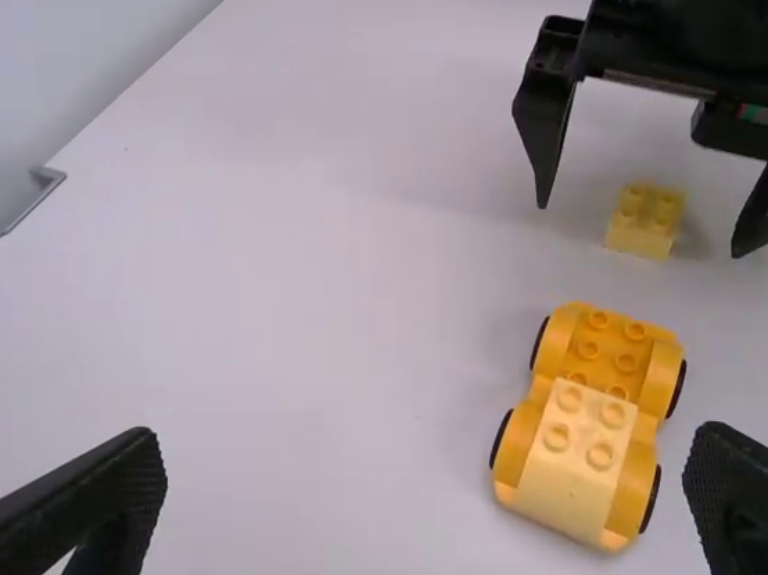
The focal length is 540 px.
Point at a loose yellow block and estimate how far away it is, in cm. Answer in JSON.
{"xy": [645, 219], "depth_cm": 27.5}
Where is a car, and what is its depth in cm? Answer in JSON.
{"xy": [610, 349], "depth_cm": 23.2}
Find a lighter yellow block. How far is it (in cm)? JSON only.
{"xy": [574, 455], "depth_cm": 19.1}
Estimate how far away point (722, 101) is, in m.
0.19
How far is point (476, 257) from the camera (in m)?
0.30
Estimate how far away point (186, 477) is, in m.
0.25
